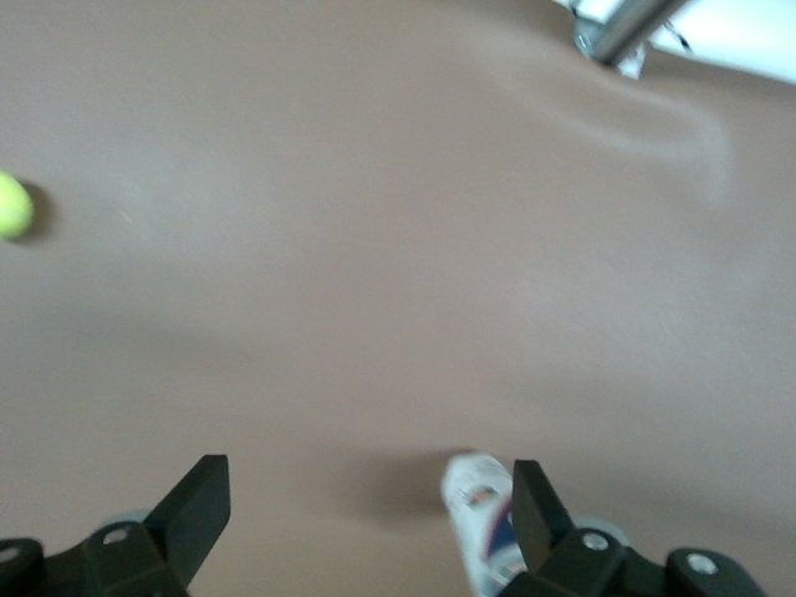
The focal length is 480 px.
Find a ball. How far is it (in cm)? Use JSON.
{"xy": [15, 199], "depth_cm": 47.8}
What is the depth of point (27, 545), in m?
0.100
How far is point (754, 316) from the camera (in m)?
0.548
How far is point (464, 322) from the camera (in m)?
0.535
